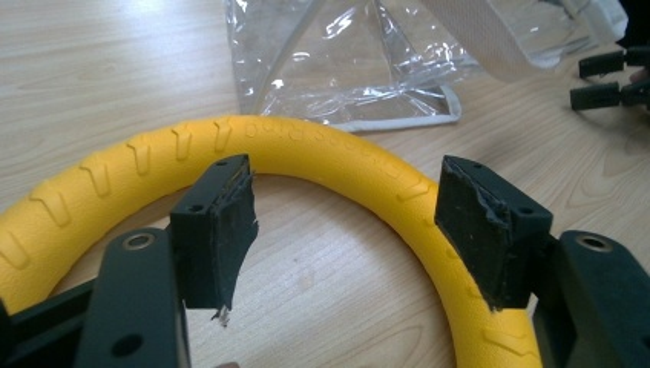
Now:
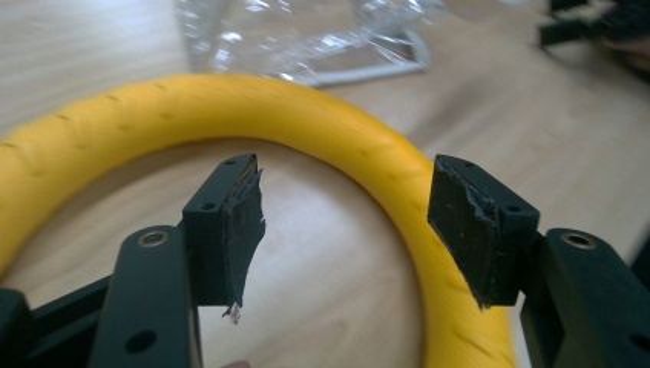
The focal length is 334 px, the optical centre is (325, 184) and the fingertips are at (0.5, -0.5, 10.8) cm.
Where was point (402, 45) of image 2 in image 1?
[436, 98]
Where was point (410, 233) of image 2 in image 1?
[436, 270]
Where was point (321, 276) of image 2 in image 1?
[349, 316]
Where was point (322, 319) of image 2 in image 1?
[351, 363]
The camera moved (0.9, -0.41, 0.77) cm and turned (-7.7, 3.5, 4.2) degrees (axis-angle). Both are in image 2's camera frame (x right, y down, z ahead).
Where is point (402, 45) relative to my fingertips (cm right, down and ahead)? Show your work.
Match in image 1: (436, 98)
Lens distortion: small
With the camera's turn undone = (436, 98) rotated by (7.7, -3.5, -4.2) degrees = (410, 43)
Shift in x = 410 − 402 = 8 px, too small to triangulate
Depth ≈ 31.1 cm
Right of the camera = (x − centre x) × depth ÷ focal length = (402 − 325) × 31.1 ÷ 334 = 7.2 cm
Down from the camera = (y − centre y) × depth ÷ focal length = (45 − 184) × 31.1 ÷ 334 = -12.9 cm
Offset = (right, down, depth) − fingertips = (7.2, -12.9, 31.1) − (0.5, -0.5, 10.8) = (6.7, -12.4, 20.3) cm
Would the fingertips close on that exact spot? no
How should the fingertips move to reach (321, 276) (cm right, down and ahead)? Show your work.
Match in image 1: (349, 316)
Lens distortion: small
With the camera's turn undone = (349, 316) rotated by (7.7, -3.5, -4.2) degrees = (336, 265)
Shift in x = 336 − 321 = 15 px
Pixels from centre = 336 − 325 = 11 px
Depth = (focal length × move right − pixels from centre × move ahead) ÷ shift = (334 × 0.9 − 11 × 0.77) ÷ 15 = (300.6 − 8.47) ÷ 15 = 292.13 ÷ 15 = 19.5 cm
Right of the camera = (x − centre x) × depth ÷ focal length = (321 − 325) × 19.5 ÷ 334 = -0.2 cm
Down from the camera = (y − centre y) × depth ÷ focal length = (276 − 184) × 19.5 ÷ 334 = 5.4 cm
Offset = (right, down, depth) − fingertips = (-0.2, 5.4, 19.5) − (0.5, -0.5, 10.8) = (-0.7, 5.9, 8.7) cm
Would the fingertips close on that exact spot? no
